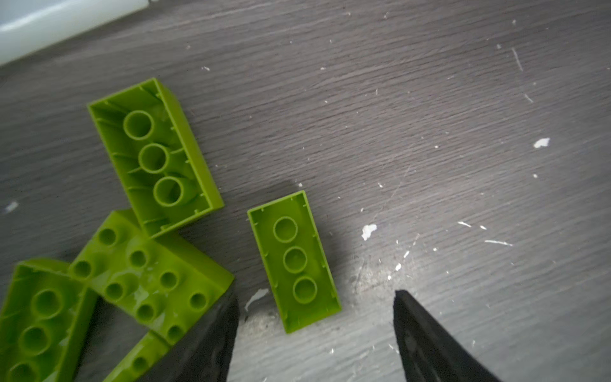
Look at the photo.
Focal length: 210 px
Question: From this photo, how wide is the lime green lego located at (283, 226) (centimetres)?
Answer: 3.2

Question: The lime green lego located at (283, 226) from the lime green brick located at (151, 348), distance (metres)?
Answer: 0.078

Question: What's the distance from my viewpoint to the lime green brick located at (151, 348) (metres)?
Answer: 0.098

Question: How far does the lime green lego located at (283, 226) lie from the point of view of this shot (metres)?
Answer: 0.117

